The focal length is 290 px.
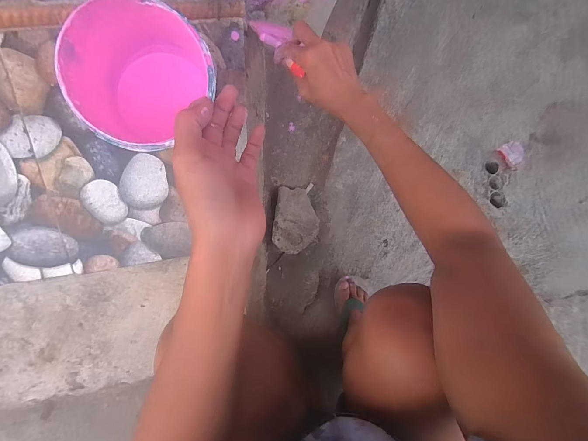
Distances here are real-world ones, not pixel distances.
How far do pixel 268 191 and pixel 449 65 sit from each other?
563 millimetres

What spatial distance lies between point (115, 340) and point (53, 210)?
261 mm

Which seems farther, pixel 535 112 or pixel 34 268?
pixel 535 112

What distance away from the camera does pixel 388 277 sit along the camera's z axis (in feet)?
2.305

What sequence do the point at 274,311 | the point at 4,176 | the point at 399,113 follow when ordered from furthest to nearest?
the point at 399,113
the point at 274,311
the point at 4,176

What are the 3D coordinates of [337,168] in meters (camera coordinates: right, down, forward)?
(0.106, -0.125, 0.701)

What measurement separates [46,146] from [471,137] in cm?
89.8

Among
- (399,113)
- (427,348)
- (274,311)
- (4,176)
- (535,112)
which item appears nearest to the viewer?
(427,348)

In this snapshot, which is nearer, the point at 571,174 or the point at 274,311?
the point at 274,311

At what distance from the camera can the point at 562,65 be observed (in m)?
0.787

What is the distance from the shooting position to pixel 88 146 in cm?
47.6

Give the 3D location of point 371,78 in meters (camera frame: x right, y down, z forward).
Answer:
(0.188, -0.348, 0.708)

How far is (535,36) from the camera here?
2.530 ft

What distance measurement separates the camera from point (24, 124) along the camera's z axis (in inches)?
17.85

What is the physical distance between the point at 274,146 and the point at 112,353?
1.725 ft

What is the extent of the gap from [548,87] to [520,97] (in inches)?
4.30

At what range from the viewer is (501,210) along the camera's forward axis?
0.772 metres

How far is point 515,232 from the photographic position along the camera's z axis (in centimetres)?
76.5

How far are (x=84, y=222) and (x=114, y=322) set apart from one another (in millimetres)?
194

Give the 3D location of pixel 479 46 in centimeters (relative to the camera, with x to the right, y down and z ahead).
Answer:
(47.7, -44.6, 74.3)

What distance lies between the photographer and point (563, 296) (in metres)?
0.754

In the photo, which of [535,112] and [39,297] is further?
[535,112]

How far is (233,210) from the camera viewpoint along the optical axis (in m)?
0.202
